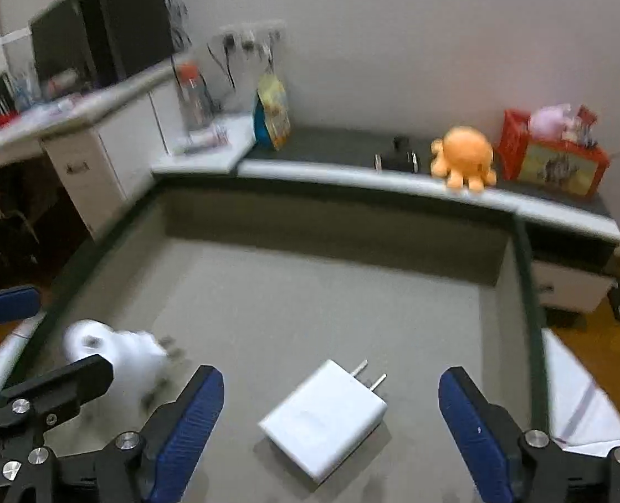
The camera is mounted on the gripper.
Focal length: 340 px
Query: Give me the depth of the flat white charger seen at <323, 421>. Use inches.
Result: Approximately 5.7 inches.
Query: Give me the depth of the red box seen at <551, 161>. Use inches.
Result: Approximately 30.4 inches.
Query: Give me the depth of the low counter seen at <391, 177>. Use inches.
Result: Approximately 34.3 inches.
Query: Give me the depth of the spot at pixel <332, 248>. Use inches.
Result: Approximately 9.8 inches.
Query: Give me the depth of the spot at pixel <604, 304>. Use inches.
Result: Approximately 37.3 inches.
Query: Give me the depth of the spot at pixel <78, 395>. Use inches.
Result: Approximately 4.0 inches.
